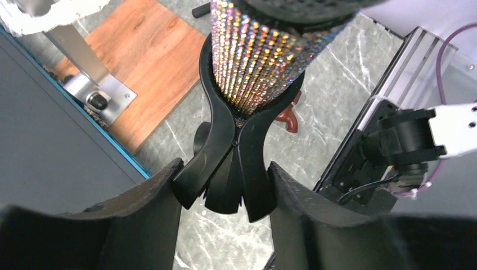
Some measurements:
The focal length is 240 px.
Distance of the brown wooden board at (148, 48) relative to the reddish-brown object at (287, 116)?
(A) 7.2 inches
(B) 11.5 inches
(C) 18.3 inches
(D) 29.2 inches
(B) 11.5 inches
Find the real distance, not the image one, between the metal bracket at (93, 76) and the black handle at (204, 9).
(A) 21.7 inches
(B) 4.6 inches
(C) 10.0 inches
(C) 10.0 inches
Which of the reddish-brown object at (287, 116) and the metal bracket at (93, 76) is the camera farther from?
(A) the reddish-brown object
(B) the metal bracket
(A) the reddish-brown object
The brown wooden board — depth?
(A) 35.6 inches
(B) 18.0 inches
(B) 18.0 inches
